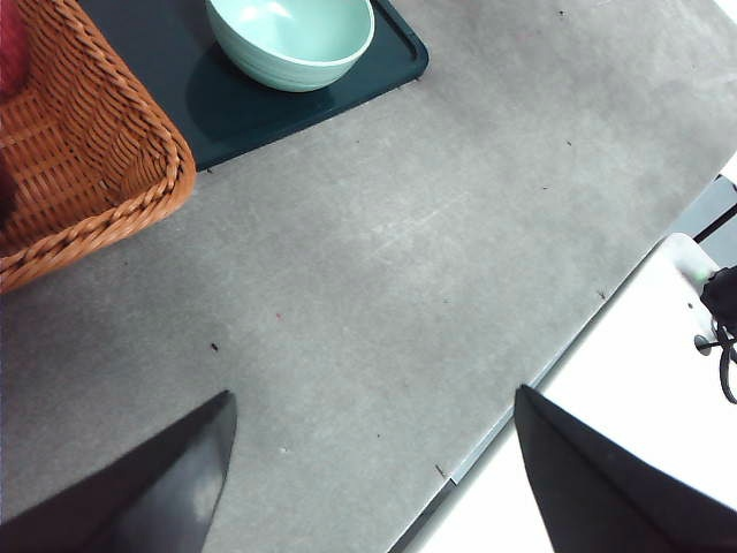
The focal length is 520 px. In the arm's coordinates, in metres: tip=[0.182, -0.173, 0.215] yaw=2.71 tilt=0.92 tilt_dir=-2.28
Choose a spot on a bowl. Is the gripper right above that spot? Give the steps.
Bowl: pixel (295, 45)
Spot straight below the gripper: (261, 500)
Offset right in the picture ~ -0.010 m, after correcting for the viewing angle (in raw pixels, the point is right of the landing spot)
Offset up in the picture ~ 0.335 m
Picture right, in the arm's axes = (cos(yaw), sin(yaw)) = (cos(2.71), sin(2.71)) = (-0.908, 0.418)
Picture up, in the arm's axes = (-sin(yaw), cos(yaw)) = (-0.418, -0.908)
Move = offset right * picture right + offset up * picture up = -0.010 * (-0.908, 0.418) + 0.335 * (-0.418, -0.908) = (-0.131, -0.308) m
New position = tip + move = (0.182, -0.173) + (-0.131, -0.308) = (0.051, -0.481) m
Length of the move = sqrt((-0.131)**2 + (-0.308)**2) = 0.335 m
Lined up (within 0.02 m)? 0.335 >= 0.02, so no
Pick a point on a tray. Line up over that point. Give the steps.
Tray: pixel (223, 112)
Spot straight below the gripper: (261, 500)
Offset right in the picture ~ -0.054 m
Offset up in the picture ~ 0.251 m
Picture right, in the arm's axes = (cos(yaw), sin(yaw)) = (cos(2.71), sin(2.71)) = (-0.908, 0.418)
Picture up, in the arm's axes = (-sin(yaw), cos(yaw)) = (-0.418, -0.908)
Move = offset right * picture right + offset up * picture up = -0.054 * (-0.908, 0.418) + 0.251 * (-0.418, -0.908) = (-0.056, -0.250) m
New position = tip + move = (0.182, -0.173) + (-0.056, -0.250) = (0.126, -0.423) m
Length of the move = sqrt((-0.056)**2 + (-0.250)**2) = 0.256 m
Lined up to begin with (within 0.02 m)? 0.256 >= 0.02, so no
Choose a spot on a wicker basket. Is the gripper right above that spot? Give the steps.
Wicker basket: pixel (100, 166)
Spot straight below the gripper: (261, 500)
Offset right in the picture ~ -0.115 m
Offset up in the picture ~ 0.176 m
Picture right, in the arm's axes = (cos(yaw), sin(yaw)) = (cos(2.71), sin(2.71)) = (-0.908, 0.418)
Picture up, in the arm's axes = (-sin(yaw), cos(yaw)) = (-0.418, -0.908)
Move = offset right * picture right + offset up * picture up = -0.115 * (-0.908, 0.418) + 0.176 * (-0.418, -0.908) = (0.031, -0.208) m
New position = tip + move = (0.182, -0.173) + (0.031, -0.208) = (0.213, -0.381) m
Length of the move = sqrt(0.031**2 + (-0.208)**2) = 0.210 m
Lined up (within 0.02 m)? 0.210 >= 0.02, so no
